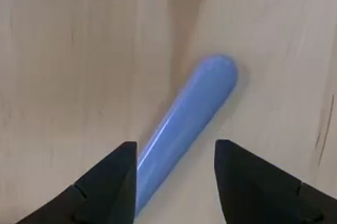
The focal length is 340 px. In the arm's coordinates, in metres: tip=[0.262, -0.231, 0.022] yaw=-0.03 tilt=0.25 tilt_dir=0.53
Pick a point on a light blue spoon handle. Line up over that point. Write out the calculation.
Light blue spoon handle: pixel (186, 111)
Where the gripper would land: (157, 128)
Offset right in the picture ≈ 0.012 m
Offset up in the picture ≈ 0.006 m
Picture right, in the arm's axes = (cos(yaw), sin(yaw)) = (cos(-0.03), sin(-0.03)) = (1.000, -0.030)
Picture up, in the arm's axes = (-sin(yaw), cos(yaw)) = (0.030, 1.000)
Move = offset right × picture right + offset up × picture up = 0.012 × (1.000, -0.030) + 0.006 × (0.030, 1.000) = (0.012, 0.006) m
Goal = tip + move = (0.262, -0.231) + (0.012, 0.006) = (0.274, -0.225) m
Length of the move = √(0.012² + 0.006²) = 0.013 m
Lined up to begin with (within 0.02 m)? 0.013 < 0.02, so yes
